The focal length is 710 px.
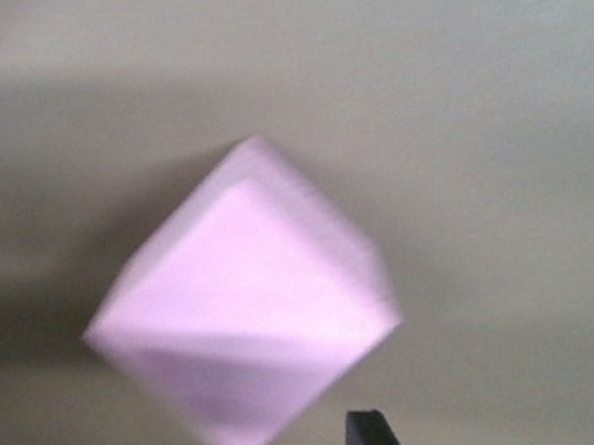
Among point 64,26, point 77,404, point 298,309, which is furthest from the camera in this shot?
point 77,404

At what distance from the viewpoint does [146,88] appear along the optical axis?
23.0 cm

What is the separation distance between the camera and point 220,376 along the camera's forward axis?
7.72 inches

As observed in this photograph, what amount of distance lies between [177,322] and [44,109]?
0.094 metres

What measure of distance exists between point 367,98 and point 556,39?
6.0 centimetres

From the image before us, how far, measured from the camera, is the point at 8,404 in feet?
0.876

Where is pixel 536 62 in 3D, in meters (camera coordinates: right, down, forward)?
(0.074, -0.051, 0.230)

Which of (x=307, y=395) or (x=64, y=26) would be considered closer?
(x=307, y=395)

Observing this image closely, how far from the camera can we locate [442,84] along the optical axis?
23.2cm

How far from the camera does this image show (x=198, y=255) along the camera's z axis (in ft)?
0.615

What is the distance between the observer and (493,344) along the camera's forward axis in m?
0.260

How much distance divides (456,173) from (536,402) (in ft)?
0.293

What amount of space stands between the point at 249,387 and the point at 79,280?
8.9 cm

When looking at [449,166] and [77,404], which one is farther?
[77,404]

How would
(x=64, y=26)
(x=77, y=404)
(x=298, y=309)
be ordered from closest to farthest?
1. (x=298, y=309)
2. (x=64, y=26)
3. (x=77, y=404)

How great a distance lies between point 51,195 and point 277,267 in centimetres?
9.9

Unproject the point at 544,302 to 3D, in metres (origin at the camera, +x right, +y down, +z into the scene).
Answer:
(0.082, 0.026, 0.256)

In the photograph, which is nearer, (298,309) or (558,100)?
(298,309)

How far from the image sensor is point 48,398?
0.266 meters

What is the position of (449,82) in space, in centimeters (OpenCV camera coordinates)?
(4.8, -4.5, 23.2)

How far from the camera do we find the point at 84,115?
0.762 feet

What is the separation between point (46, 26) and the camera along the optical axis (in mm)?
223

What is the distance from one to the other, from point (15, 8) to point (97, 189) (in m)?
0.068
